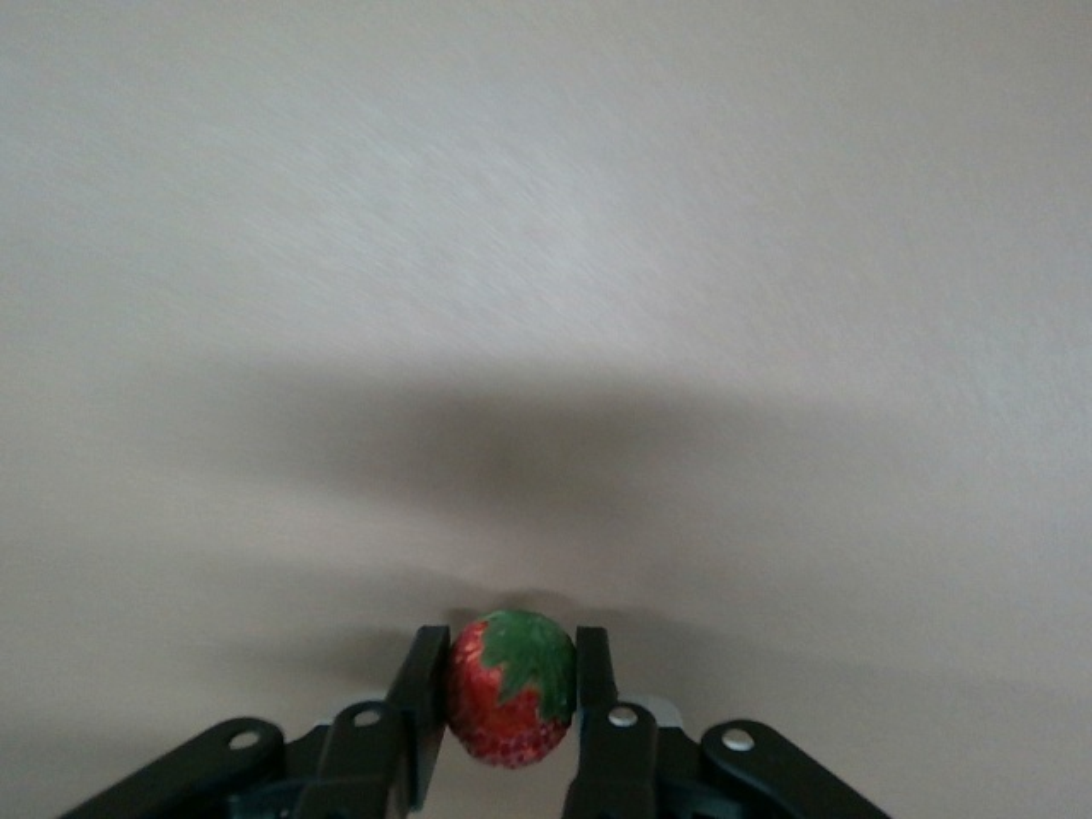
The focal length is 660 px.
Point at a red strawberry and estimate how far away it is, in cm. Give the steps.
Position in the image: (514, 657)
Opposite edges: (511, 611), (511, 766)
Span in pixels = 766 - 611 = 155 px
Real span ~ 3.1 cm
Depth = focal length * real span / span in pixels = 660 * 3.1 / 155 = 13.2 cm
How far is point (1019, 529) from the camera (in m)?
0.170
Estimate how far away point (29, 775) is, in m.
0.170
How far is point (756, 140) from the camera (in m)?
0.156
